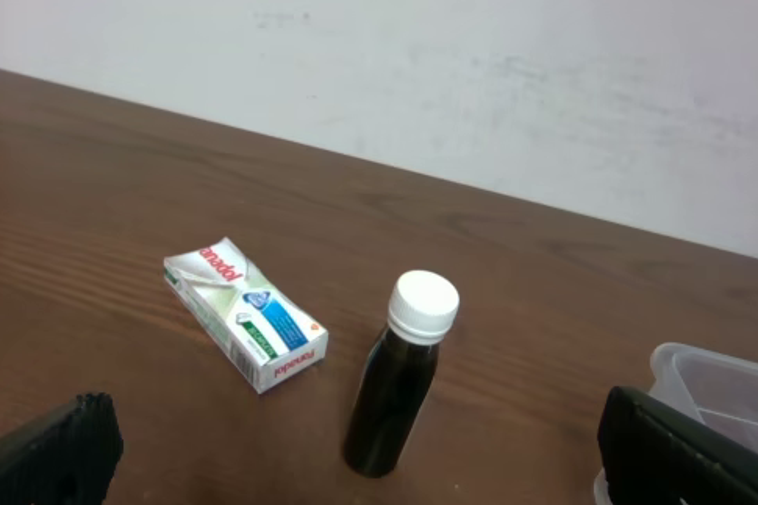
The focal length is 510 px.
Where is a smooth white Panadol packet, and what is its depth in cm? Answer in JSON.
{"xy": [269, 336], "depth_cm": 29.5}
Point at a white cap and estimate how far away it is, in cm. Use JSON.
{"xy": [425, 294], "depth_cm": 22.3}
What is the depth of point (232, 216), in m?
0.454
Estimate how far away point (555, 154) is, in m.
0.574
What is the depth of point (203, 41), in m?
0.575
